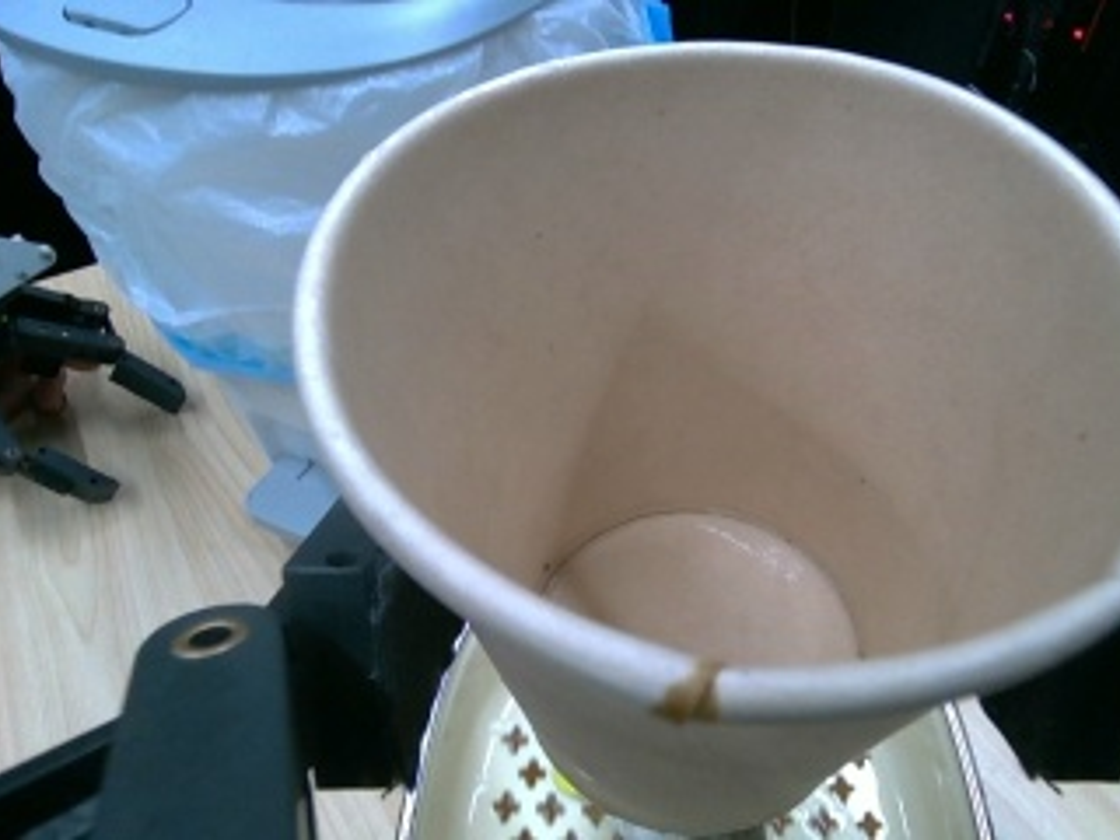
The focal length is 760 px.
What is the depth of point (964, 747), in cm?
19.6
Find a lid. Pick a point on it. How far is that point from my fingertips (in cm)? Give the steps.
Where the fingertips would meet: at (681, 464), depth ≈ 11.2 cm
Lid: at (173, 43), depth ≈ 20.8 cm
Forward = object depth - fingertip depth = 20.8 - 11.2 = 9.6 cm
Right of the fingertips ≈ -13.3 cm
Down from the fingertips ≈ -11.0 cm
Straight-line distance = √(forward² + right² + down²) = √(9.6² + (-13.3)² + (-11.0)²) = 19.7 cm
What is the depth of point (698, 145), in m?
0.089
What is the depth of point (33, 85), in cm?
23.2
